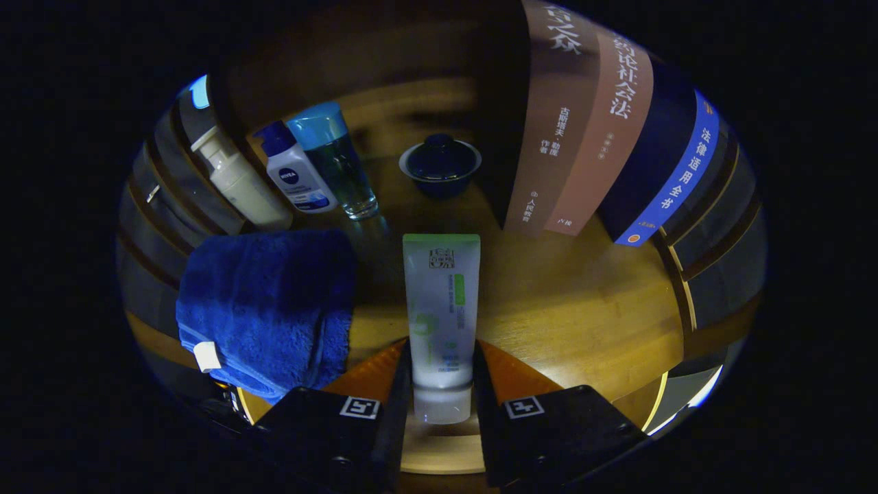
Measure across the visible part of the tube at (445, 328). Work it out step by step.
Physical span ≈ 3.5 cm
Edge pixels: (409, 328), (475, 328)
Span in pixels = 475 − 409 = 66 px
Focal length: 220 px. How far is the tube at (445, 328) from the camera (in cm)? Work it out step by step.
Distance from the camera = focal length × physical span ÷ span in pixels = 220 × 3.5 ÷ 66 = 11.7 cm
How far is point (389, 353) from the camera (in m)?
0.117
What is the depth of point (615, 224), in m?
0.165
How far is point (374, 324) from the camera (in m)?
0.160
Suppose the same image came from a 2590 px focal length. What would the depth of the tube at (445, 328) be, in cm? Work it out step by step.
Distance from the camera = focal length × physical span ÷ span in pixels = 2590 × 3.5 ÷ 66 = 137.3 cm
